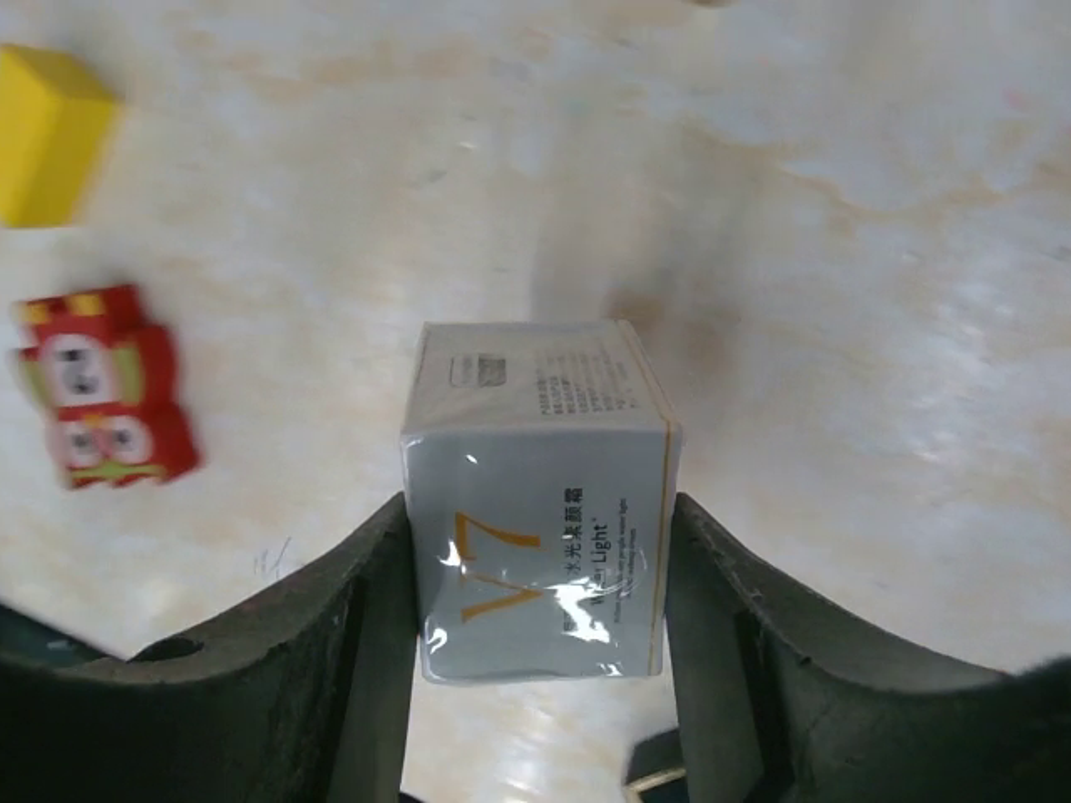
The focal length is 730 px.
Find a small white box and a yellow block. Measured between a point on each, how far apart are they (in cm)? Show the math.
Small white box: at (539, 435), depth ~ 12.4 cm
Yellow block: at (47, 107), depth ~ 21.3 cm
Offset in the image plane ~ 17.7 cm
Depth offset = 21.3 - 12.4 = 8.9 cm
Total distance = sqrt(offset in the image plane**2 + depth offset**2) = sqrt(17.7**2 + 8.9**2) = 19.8 cm
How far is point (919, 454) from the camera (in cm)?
19.5
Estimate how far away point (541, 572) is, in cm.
13.3
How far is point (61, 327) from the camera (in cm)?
24.2
